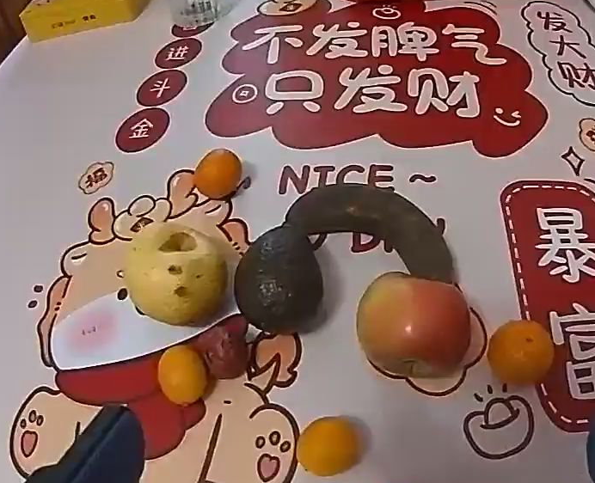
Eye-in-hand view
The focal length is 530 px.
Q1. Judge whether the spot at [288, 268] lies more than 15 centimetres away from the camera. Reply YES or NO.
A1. YES

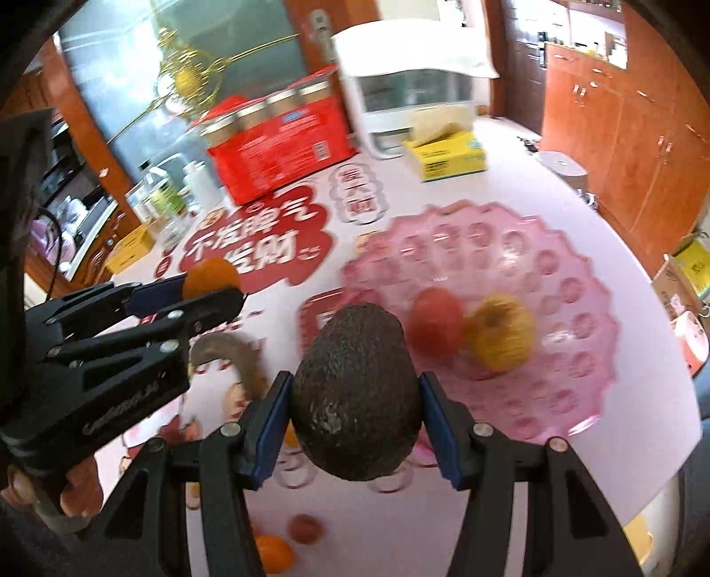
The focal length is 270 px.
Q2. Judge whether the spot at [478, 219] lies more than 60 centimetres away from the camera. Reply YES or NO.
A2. NO

